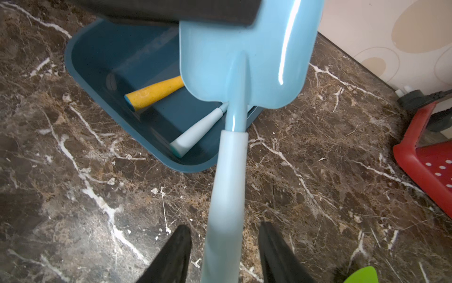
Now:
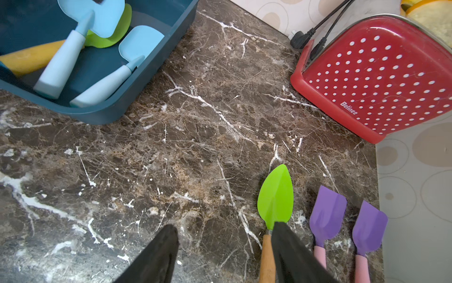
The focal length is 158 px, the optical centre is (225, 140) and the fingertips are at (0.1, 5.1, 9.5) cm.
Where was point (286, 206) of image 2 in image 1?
out of view
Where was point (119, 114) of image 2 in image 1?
[206, 168]
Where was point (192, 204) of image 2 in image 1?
[256, 282]
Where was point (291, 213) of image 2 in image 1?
out of view
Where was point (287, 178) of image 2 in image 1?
out of view
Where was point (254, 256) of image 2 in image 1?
out of view
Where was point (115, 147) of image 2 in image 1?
[193, 195]
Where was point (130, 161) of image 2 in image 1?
[203, 214]
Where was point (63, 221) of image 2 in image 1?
[139, 264]
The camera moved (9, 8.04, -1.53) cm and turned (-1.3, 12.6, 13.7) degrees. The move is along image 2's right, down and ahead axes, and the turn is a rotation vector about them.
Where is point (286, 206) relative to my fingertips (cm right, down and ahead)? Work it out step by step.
Same point in image 1: out of view, so can't triangulate
Depth ≈ 29.4 cm
Right of the camera ≈ 11.4 cm
Down from the camera ≈ 11.3 cm
From the fingertips = (right, down, depth) − fingertips = (11.4, 11.3, 29.4) − (0.1, 5.1, 9.5) = (11.3, 6.2, 19.9) cm
Would closing now pinch that exact spot? no
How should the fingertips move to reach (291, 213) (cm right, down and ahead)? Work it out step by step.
Same point in image 1: out of view, so can't triangulate
Depth ≈ 29.2 cm
Right of the camera ≈ 12.3 cm
Down from the camera ≈ 12.6 cm
From the fingertips = (right, down, depth) − fingertips = (12.3, 12.6, 29.2) − (0.1, 5.1, 9.5) = (12.2, 7.5, 19.7) cm
Would closing now pinch that exact spot? no
